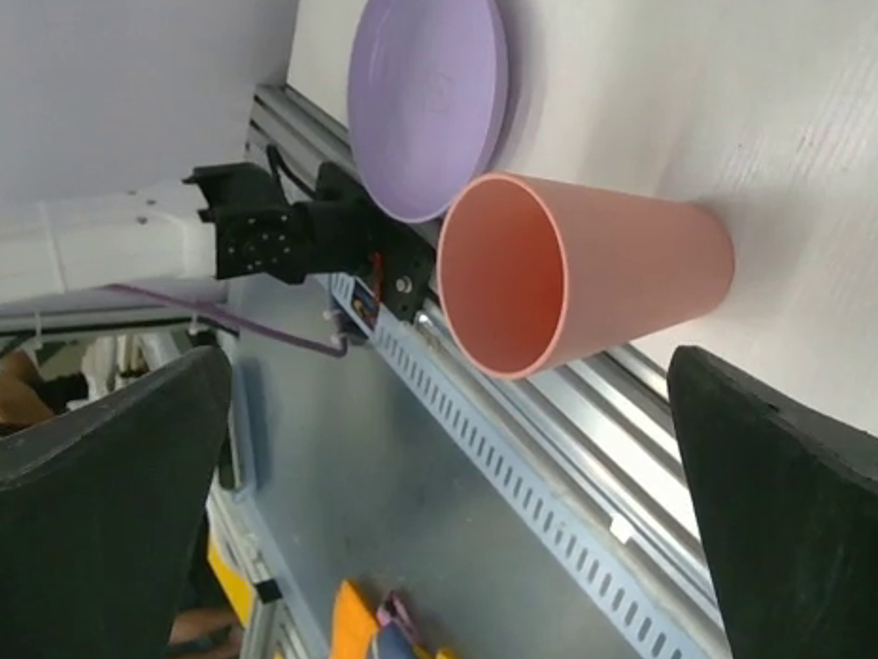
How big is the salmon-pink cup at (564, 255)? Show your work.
True size: about 13.8 cm
Endpoints: (440, 297), (705, 209)
Size in pixels = sqrt((705 - 440)^2 + (297 - 209)^2) = 279 px
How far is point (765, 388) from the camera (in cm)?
11.8
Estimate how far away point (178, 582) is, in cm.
12.1
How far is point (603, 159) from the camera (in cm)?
43.1
